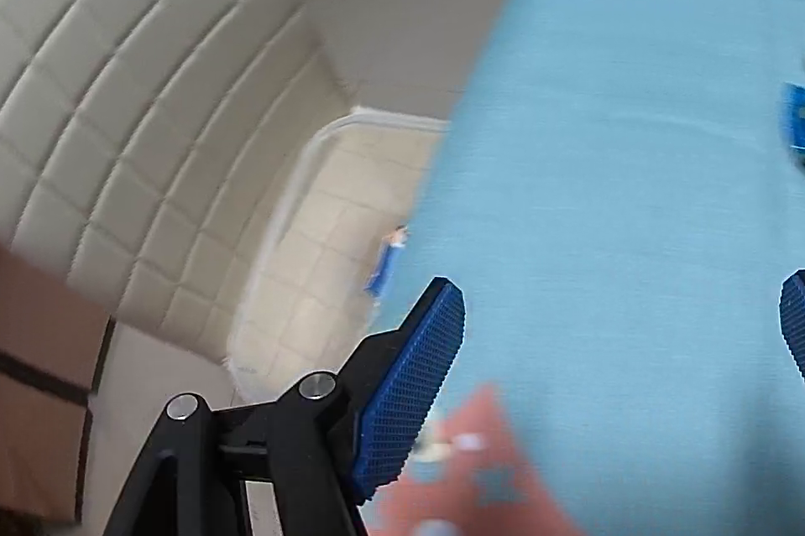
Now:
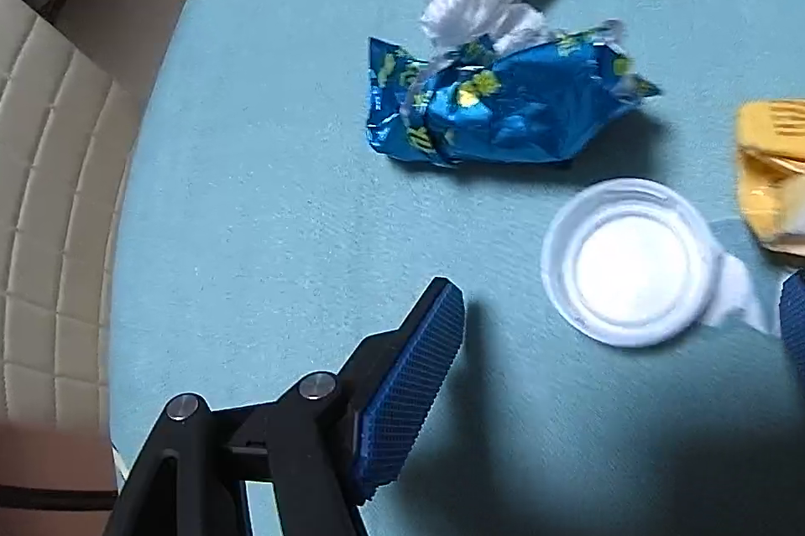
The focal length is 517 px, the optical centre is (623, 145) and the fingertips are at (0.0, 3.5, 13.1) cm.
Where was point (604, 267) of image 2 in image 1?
out of view
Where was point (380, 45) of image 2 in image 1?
[803, 92]
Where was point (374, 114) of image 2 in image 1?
[794, 133]
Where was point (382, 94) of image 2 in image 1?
[800, 122]
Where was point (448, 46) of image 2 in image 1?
out of view
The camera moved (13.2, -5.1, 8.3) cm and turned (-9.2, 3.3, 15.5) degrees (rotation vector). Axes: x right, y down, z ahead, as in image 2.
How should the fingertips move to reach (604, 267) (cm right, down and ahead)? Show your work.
In image 1: out of view, so can't triangulate
Estimated depth: about 12.8 cm
Right of the camera = (x - centre x) * depth / focal length = (604 - 623) * 12.8 / 517 = -0.5 cm
Down from the camera = (y - centre y) * depth / focal length = (267 - 145) * 12.8 / 517 = 3.0 cm
Offset = (right, down, depth) - fingertips = (-0.5, 3.0, 12.8) - (0.0, 3.5, 13.1) = (-0.5, -0.5, -0.3) cm
Would closing now pinch that exact spot? yes
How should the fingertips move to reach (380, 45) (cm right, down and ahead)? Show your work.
In image 1: (803, 92)
Lens distortion: too large to triangulate
Estimated depth: about 14.4 cm
Right of the camera: about -7.4 cm
Down from the camera: about -3.1 cm
Offset = (right, down, depth) - fingertips = (-7.4, -3.1, 14.4) - (0.0, 3.5, 13.1) = (-7.4, -6.6, 1.3) cm
Would closing now pinch that exact spot? no
